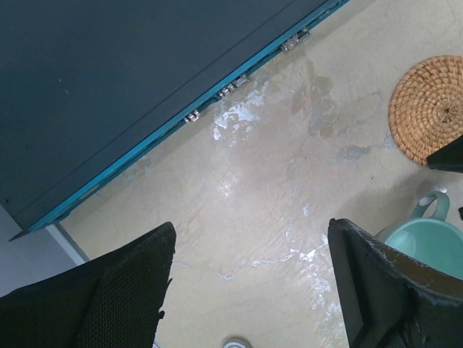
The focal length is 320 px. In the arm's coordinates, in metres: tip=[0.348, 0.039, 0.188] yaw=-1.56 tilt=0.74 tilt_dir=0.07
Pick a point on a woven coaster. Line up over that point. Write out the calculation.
Woven coaster: pixel (446, 92)
Spot straight below the gripper: (273, 181)
Error right in the picture ≈ 0.164 m
Error up in the picture ≈ 0.086 m
Picture right, in the arm's axes = (cos(yaw), sin(yaw)) = (cos(-1.56), sin(-1.56)) = (0.011, -1.000)
Picture up, in the arm's axes = (-sin(yaw), cos(yaw)) = (1.000, 0.011)
Move = error right × picture right + error up × picture up = 0.164 × (0.011, -1.000) + 0.086 × (1.000, 0.011) = (0.088, -0.163) m
Goal = tip + move = (0.348, 0.039) + (0.088, -0.163) = (0.436, -0.124) m
Distance to move = √(0.088² + (-0.163)²) = 0.185 m
Lined up before moving (within 0.02 m)? 0.185 ≥ 0.02, so no
